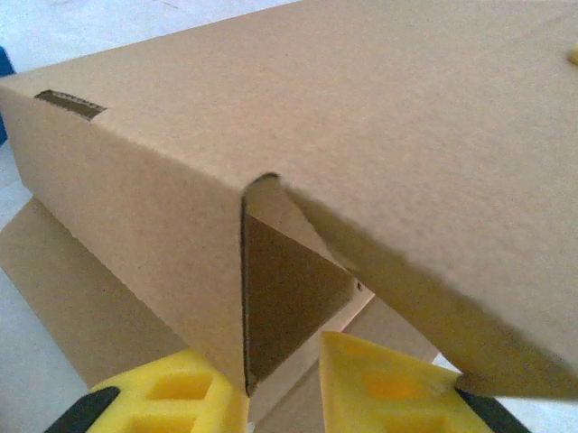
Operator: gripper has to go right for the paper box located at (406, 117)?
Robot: Yes
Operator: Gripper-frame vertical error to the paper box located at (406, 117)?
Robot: Up by 0.061 m
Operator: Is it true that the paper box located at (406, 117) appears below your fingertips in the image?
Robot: No
